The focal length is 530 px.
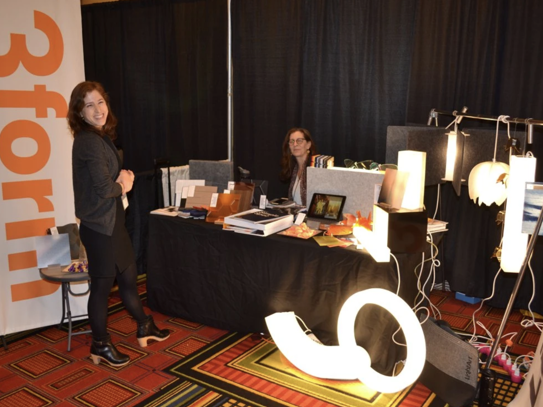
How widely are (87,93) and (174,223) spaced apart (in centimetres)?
108

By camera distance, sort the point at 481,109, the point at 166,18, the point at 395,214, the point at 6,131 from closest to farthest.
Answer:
the point at 395,214, the point at 6,131, the point at 481,109, the point at 166,18

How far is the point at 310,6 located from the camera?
14.2 ft

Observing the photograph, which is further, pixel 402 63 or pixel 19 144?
pixel 402 63

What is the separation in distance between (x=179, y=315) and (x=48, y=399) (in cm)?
104

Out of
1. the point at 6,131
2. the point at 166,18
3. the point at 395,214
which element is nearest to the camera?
the point at 395,214

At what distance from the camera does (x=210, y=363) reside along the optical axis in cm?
293

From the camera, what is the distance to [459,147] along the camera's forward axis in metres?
2.78

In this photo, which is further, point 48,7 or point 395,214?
point 48,7

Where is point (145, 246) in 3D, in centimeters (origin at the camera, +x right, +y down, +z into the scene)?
(-102, 35, 431)

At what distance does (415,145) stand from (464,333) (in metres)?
1.32

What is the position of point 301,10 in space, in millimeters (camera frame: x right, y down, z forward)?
(245, -1583, 4340)

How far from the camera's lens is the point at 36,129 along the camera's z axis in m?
3.22

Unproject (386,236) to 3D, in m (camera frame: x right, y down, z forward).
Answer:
(0.52, 0.15, 2.40)

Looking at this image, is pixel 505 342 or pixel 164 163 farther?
pixel 164 163

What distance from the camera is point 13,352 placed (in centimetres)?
312

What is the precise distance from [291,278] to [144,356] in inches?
37.2

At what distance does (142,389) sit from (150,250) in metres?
1.03

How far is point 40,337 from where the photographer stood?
10.9 feet

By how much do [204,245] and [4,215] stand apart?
3.88ft

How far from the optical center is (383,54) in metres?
4.04

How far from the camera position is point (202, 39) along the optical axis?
504 cm

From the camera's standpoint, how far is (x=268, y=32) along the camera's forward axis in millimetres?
4559
